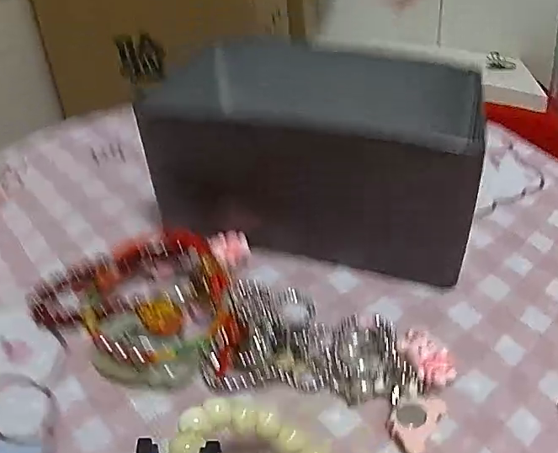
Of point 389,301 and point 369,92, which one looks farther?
point 369,92

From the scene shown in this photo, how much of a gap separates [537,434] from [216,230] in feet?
0.536

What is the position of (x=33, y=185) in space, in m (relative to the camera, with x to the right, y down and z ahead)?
(-0.151, -0.030, 0.301)

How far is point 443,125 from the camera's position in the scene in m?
0.266

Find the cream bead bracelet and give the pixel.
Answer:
(304, 451)

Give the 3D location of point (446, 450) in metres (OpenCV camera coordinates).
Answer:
(0.059, 0.071, 0.158)

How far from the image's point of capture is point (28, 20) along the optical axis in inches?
36.67

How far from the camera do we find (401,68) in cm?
25.8

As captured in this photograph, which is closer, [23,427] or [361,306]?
[23,427]

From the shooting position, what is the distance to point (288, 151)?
20.3cm

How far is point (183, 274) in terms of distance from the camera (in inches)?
8.73

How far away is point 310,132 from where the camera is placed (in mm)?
195

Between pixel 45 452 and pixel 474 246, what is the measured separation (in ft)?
0.682

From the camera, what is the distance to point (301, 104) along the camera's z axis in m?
0.289

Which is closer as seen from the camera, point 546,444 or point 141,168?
point 546,444

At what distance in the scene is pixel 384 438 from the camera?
16.3 centimetres

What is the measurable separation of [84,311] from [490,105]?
4.107 ft

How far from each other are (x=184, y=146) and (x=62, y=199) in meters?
0.109
